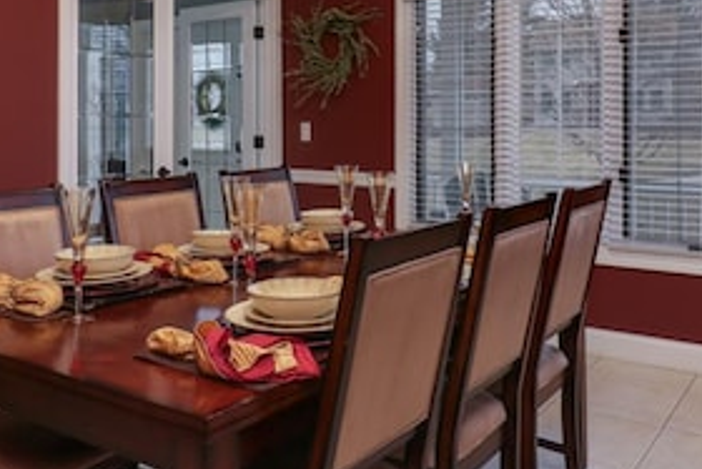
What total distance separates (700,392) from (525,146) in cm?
153

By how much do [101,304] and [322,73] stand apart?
3241mm

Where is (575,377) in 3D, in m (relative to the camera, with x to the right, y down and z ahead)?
(0.75, 0.46, 2.71)

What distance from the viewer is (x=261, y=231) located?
111 inches

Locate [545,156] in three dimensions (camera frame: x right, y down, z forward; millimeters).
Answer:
(1085, -444, 4358)

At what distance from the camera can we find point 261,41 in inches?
205

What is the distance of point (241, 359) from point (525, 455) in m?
1.18

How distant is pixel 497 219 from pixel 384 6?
3.31m

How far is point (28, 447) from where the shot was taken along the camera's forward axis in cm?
192

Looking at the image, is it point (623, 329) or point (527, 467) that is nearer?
point (527, 467)

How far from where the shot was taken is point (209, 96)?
553 centimetres

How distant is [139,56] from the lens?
174 inches

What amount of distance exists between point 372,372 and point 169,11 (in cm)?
361

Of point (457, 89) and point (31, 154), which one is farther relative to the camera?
point (457, 89)

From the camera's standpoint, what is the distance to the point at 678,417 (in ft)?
11.3

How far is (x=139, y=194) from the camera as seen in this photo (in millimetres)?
2811

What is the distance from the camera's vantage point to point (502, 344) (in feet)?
6.53

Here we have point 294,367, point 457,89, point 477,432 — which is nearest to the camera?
point 294,367

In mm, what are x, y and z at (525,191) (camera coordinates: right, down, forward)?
(995, -256, 4486)

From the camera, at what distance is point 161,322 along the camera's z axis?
73.3 inches

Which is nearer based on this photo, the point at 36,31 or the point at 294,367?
the point at 294,367

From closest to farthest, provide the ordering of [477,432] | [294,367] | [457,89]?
1. [294,367]
2. [477,432]
3. [457,89]

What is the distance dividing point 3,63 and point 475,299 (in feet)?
9.39
